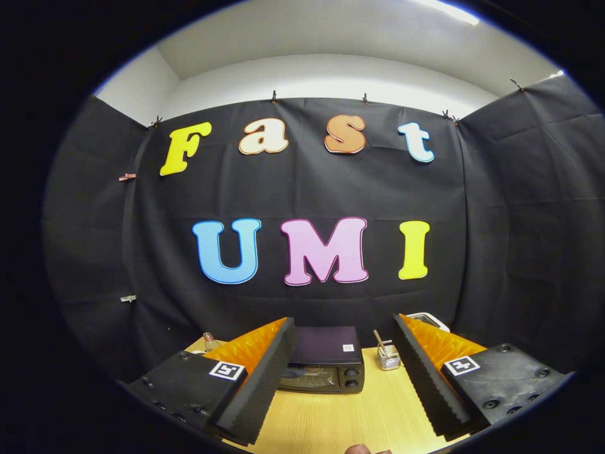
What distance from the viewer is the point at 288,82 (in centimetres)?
106.5

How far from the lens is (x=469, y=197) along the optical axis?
88.3 centimetres

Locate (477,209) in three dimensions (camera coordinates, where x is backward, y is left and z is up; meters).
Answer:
(-0.846, -0.995, 0.129)

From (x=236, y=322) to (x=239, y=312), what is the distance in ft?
0.238

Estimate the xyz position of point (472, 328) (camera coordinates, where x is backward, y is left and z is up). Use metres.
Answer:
(-0.722, -0.961, -0.708)

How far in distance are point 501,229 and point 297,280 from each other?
1141mm

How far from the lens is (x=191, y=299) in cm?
88.6

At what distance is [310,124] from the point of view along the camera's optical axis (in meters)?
0.948

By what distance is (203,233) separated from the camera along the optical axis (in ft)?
2.983

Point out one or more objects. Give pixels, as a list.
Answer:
- small clear holder (387, 357)
- table (345, 419)
- small bottle (208, 342)

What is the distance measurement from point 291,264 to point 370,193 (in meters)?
0.520

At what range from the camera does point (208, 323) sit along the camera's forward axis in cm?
87.5

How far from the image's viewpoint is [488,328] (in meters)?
0.638

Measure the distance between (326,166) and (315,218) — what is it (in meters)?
0.289

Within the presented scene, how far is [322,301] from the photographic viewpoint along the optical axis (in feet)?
2.821
